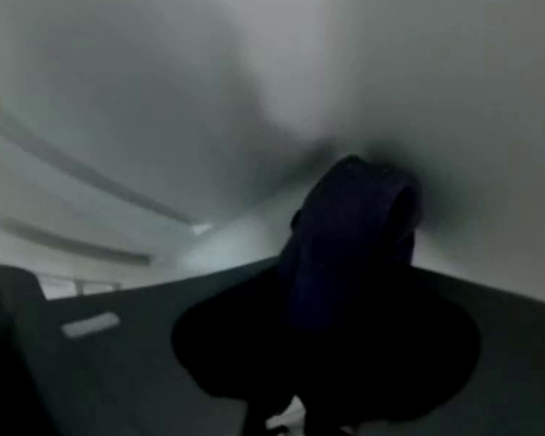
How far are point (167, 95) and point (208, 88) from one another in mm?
14

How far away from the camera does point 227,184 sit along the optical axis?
0.370 feet

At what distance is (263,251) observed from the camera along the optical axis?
14.9 cm

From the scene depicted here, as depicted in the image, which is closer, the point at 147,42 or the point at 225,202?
the point at 147,42

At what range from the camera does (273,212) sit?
0.456 ft

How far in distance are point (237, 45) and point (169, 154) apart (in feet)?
0.168

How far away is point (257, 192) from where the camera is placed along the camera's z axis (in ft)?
0.413

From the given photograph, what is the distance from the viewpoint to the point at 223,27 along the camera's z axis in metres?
0.048

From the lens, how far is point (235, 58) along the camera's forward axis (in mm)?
58

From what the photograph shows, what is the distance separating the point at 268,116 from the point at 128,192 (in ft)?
0.239

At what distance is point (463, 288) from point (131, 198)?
0.469ft

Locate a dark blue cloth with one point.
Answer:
(352, 214)

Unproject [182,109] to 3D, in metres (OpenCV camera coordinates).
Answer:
(-0.034, -0.036, 0.070)

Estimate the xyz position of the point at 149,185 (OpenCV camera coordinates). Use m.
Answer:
(-0.057, -0.012, 0.097)

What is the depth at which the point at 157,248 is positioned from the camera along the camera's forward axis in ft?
0.467

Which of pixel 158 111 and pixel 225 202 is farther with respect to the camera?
pixel 225 202

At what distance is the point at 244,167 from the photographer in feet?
0.346

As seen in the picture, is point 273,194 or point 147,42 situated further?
point 273,194
